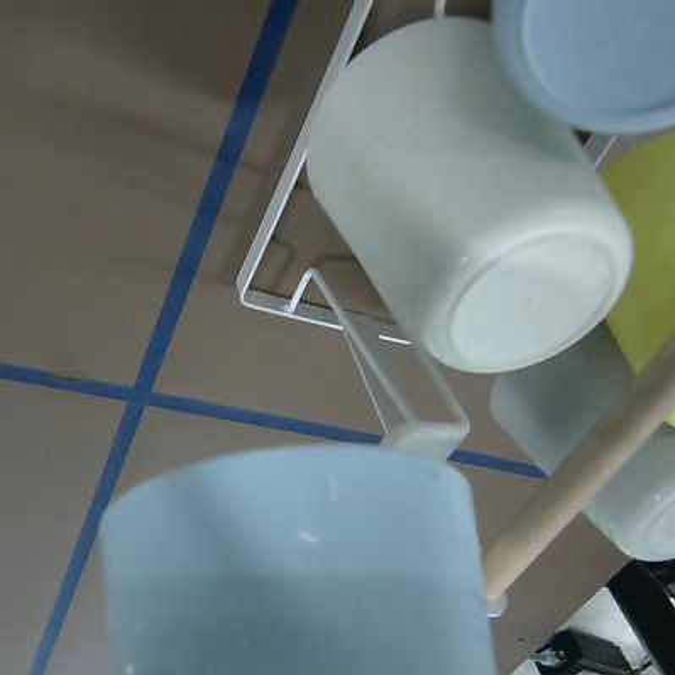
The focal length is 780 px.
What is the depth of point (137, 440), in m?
0.435
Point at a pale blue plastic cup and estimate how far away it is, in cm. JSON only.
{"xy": [296, 645], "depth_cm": 9.7}
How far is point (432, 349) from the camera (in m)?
0.208
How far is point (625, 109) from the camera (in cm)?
16.9
